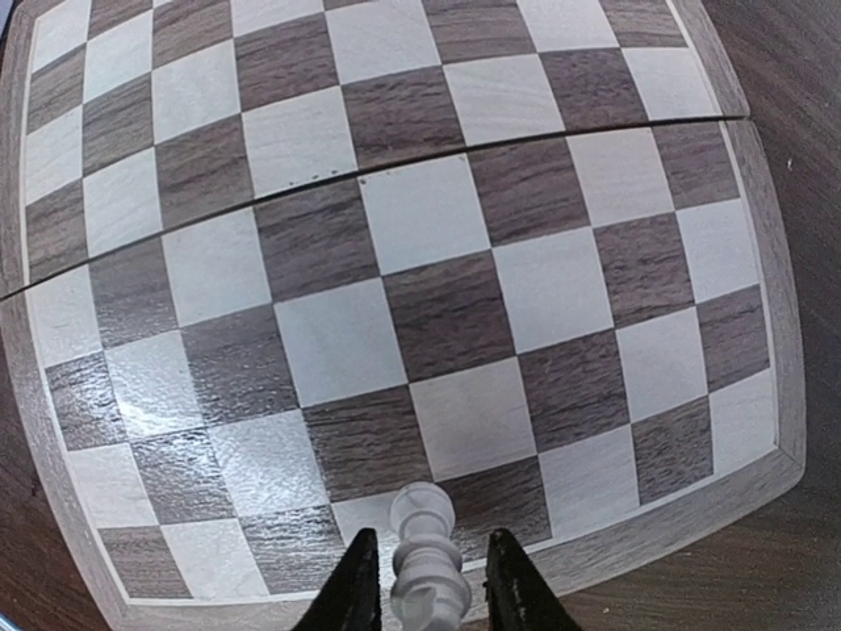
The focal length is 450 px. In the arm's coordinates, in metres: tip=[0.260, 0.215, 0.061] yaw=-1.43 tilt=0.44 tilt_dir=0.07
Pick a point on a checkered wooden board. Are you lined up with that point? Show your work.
Checkered wooden board: pixel (521, 325)
Going straight down, the gripper lands at: (434, 550)
Offset right in the image ≈ 0.026 m
Offset up in the image ≈ 0.052 m
Image right, in the arm's axes = (cos(yaw), sin(yaw)) = (cos(-1.43), sin(-1.43)) = (0.140, -0.990)
Image up, in the arm's axes = (-sin(yaw), cos(yaw)) = (0.990, 0.140)
Move = offset right × image right + offset up × image up = 0.026 × (0.140, -0.990) + 0.052 × (0.990, 0.140) = (0.055, -0.018) m
Target = tip + move = (0.260, 0.215) + (0.055, -0.018) = (0.315, 0.197) m
Distance to move = √(0.055² + (-0.018)²) = 0.058 m
Lined up (within 0.02 m)? 0.058 ≥ 0.02, so no
